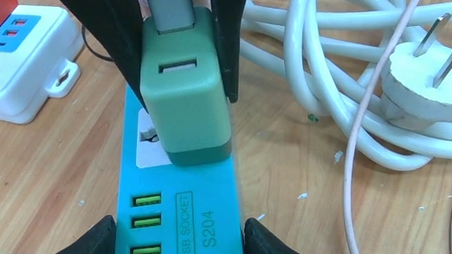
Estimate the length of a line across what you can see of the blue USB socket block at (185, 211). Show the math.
Actual size ≈ 4.7 cm
Endpoints: (118, 211), (241, 211)
Size in pixels = 241 − 118 = 123 px
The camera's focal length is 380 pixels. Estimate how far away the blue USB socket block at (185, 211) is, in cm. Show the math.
Depth = focal length × actual size ÷ size in pixels = 380 × 4.7 ÷ 123 = 14.5 cm
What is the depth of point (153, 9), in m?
0.118
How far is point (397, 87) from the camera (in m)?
0.130
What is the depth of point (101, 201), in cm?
19.4
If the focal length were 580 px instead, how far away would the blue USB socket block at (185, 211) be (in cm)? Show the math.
Depth = focal length × actual size ÷ size in pixels = 580 × 4.7 ÷ 123 = 22.2 cm
